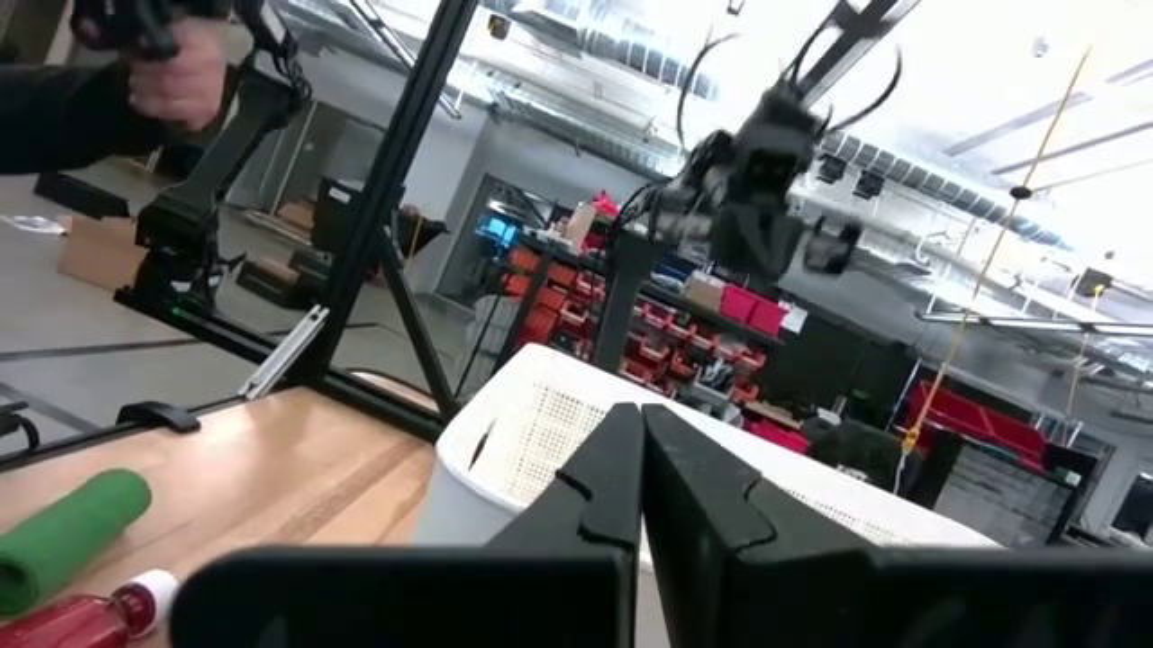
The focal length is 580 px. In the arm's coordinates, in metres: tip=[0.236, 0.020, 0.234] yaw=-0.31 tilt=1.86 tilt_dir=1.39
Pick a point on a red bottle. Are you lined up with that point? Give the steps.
Red bottle: at (65, 620)
Going straight down, the gripper lands: below the picture
Offset right in the picture ≈ -0.186 m
Offset up in the picture ≈ 0.166 m
Picture right, in the arm's axes = (cos(yaw), sin(yaw)) = (cos(-0.31), sin(-0.31)) = (0.952, -0.305)
Picture up, in the arm's axes = (-sin(yaw), cos(yaw)) = (0.305, 0.952)
Move = offset right · picture right + offset up · picture up = -0.186 · (0.952, -0.305) + 0.166 · (0.305, 0.952) = (-0.126, 0.215) m
New position = tip + move = (0.236, 0.020) + (-0.126, 0.215) = (0.110, 0.235) m
Distance to move = √((-0.126)² + 0.215²) = 0.249 m
Lined up (within 0.02 m)? 0.249 ≥ 0.02, so no
